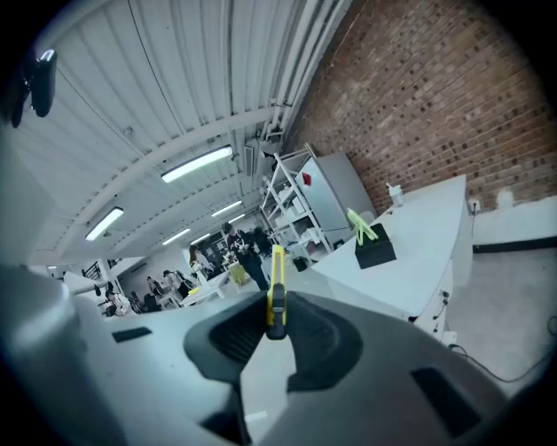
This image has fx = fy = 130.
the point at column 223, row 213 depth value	4.7m
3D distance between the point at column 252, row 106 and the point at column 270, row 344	3.3m
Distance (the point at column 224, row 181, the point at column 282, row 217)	2.0m
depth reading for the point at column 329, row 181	1.4m
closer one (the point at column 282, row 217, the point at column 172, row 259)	The point at column 282, row 217
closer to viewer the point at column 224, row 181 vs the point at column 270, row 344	The point at column 270, row 344
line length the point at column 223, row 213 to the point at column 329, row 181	4.2m
